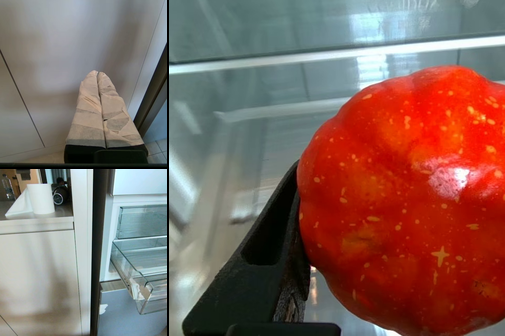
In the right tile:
Operator: Distance from pixel 217,169 to pixel 181,95? (in cm)
Robot: 10.7 centimeters
Operator: Depth estimate for pixel 276,50, please. (in cm)
Robot: 33.2 centimeters
Operator: From this vantage point, how far off is pixel 175,117? (in cm)
Robot: 38.6 centimeters
